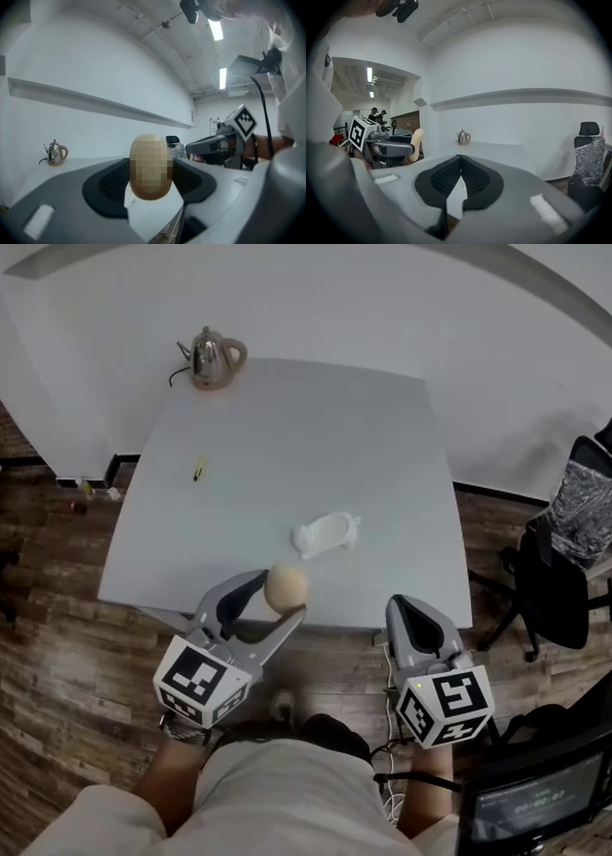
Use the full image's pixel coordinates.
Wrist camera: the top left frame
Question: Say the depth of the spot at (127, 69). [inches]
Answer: 39.3in

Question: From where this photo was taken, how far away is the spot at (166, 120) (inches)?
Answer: 78.2in

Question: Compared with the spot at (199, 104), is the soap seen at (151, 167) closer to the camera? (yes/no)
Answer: yes

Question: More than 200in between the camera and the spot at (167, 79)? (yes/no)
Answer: no

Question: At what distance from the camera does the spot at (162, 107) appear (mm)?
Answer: 1607mm

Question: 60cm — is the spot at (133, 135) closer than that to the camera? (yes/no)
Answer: no

